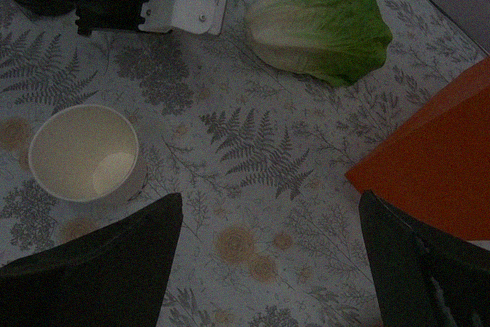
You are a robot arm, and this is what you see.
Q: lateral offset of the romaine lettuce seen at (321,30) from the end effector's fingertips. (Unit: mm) Probably 56 millimeters to the right.
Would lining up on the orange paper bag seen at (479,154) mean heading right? Yes.
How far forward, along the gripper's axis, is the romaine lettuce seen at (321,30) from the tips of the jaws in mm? I'd say 288 millimeters.
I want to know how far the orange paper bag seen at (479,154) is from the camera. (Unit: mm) That's 226 millimeters.
